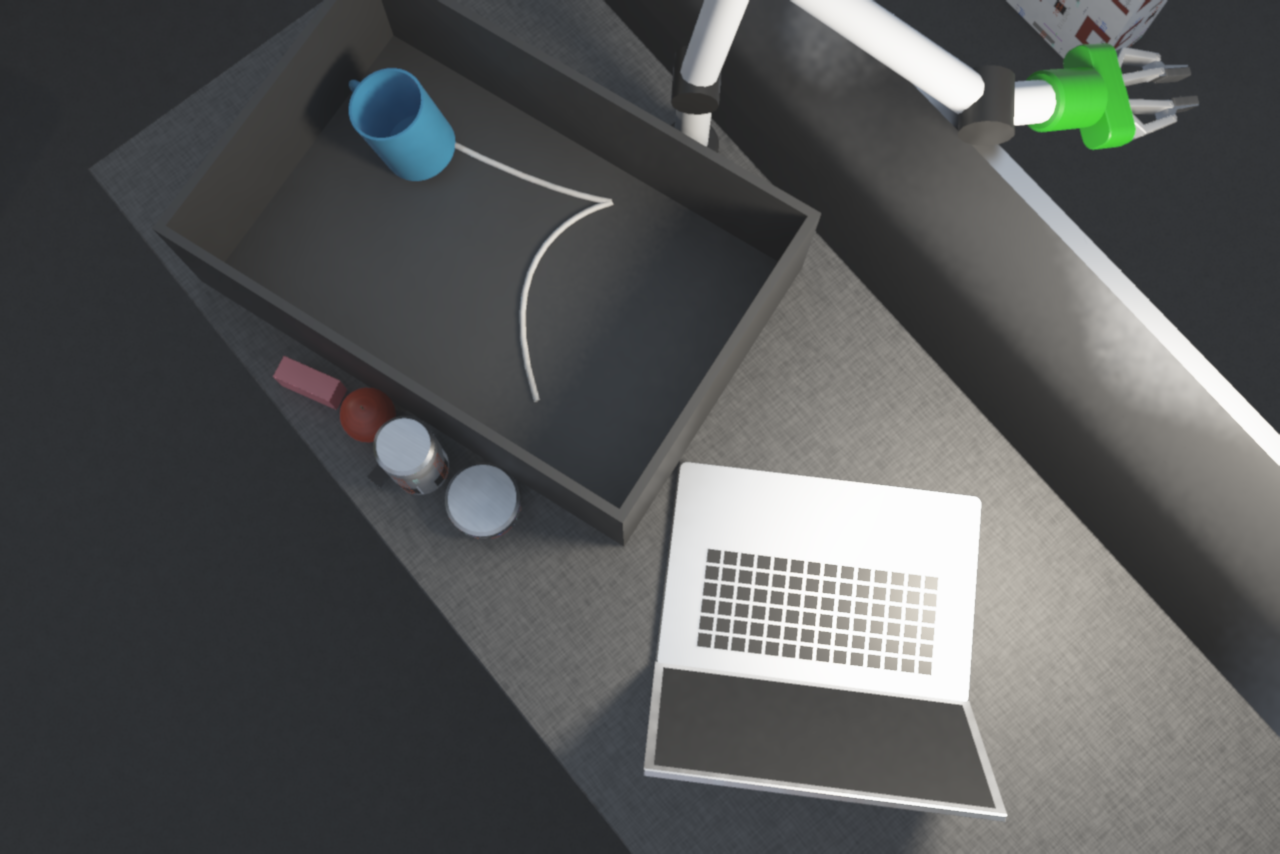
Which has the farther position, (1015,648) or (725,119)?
(725,119)

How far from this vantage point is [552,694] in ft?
4.931

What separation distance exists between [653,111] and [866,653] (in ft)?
2.311

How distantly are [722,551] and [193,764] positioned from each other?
1200 millimetres

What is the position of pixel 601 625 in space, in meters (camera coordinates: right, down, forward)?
(-0.043, 0.224, 1.521)

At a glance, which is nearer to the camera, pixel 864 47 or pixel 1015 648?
pixel 864 47

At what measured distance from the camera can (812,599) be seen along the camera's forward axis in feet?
4.970

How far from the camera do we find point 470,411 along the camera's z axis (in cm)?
157.4

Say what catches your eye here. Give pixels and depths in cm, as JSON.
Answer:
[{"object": "mug", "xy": [392, 114], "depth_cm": 163.0}, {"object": "laptop", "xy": [820, 642], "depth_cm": 150.4}]

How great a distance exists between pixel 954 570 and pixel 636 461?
1.254ft

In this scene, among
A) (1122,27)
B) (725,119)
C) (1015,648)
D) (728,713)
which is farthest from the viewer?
(1122,27)

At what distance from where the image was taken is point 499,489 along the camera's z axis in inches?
59.86

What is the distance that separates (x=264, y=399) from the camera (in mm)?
2412

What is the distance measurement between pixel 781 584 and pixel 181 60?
67.38 inches

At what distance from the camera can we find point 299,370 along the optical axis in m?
1.546

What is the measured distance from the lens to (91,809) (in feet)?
7.378

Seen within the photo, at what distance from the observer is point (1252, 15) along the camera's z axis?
2.592 metres

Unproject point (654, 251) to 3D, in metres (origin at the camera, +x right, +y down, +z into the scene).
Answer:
(0.017, -0.211, 1.620)
